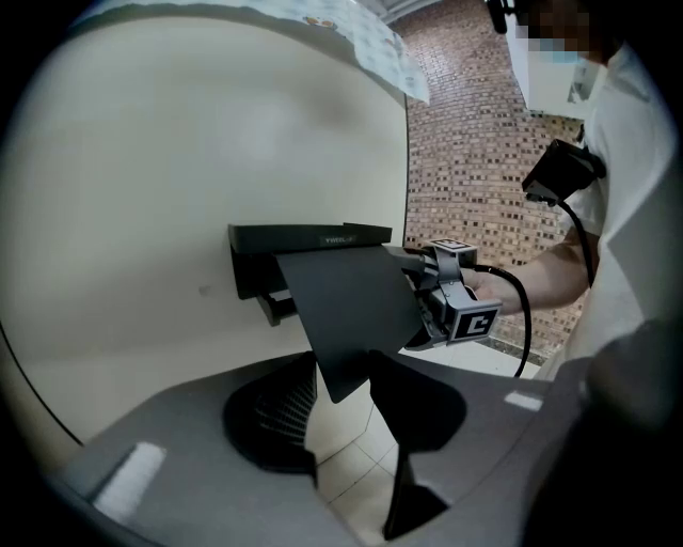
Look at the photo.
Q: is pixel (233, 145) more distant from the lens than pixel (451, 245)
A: No
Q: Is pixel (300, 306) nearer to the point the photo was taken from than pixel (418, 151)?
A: Yes
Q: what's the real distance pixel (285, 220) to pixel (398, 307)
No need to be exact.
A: ~181 mm
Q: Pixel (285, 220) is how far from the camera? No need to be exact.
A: ~212 mm
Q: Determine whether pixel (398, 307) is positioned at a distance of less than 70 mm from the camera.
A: No
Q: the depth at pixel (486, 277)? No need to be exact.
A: ~181 mm
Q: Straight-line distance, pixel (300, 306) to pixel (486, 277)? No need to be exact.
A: ~243 mm
